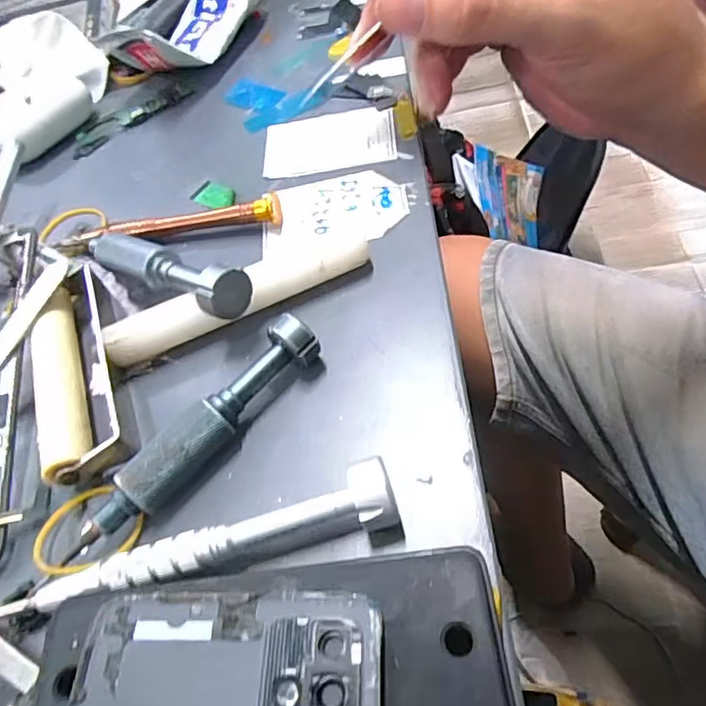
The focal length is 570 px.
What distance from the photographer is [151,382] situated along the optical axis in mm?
203

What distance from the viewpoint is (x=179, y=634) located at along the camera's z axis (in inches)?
5.34

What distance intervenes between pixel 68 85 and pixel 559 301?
0.355m

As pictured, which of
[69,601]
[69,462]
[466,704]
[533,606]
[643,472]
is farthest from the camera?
[533,606]

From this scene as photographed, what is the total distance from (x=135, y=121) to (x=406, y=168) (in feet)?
0.500

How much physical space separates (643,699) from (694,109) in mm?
736

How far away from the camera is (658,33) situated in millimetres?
213

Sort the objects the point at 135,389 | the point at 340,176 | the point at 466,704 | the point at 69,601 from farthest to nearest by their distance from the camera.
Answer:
the point at 340,176, the point at 135,389, the point at 69,601, the point at 466,704

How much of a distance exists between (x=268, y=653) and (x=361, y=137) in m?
0.211

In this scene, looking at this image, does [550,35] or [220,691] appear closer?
[220,691]

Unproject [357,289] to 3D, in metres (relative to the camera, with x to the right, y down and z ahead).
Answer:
(0.001, -0.023, 0.209)

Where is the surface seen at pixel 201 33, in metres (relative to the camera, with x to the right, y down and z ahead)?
(-0.085, -0.179, 0.320)

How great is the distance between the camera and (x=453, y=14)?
20.5 centimetres

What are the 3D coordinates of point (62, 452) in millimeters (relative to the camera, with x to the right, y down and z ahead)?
(-89, 31, 175)

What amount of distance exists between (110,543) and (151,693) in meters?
0.048

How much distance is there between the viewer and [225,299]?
0.185 meters

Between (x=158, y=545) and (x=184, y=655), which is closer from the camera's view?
(x=184, y=655)

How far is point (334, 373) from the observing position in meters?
0.191

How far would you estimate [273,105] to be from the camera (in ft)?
0.935

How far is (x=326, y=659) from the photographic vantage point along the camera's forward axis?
0.411 feet

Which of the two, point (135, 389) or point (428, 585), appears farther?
point (135, 389)

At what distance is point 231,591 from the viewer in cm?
13.8

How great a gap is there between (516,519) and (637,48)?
64.7 cm
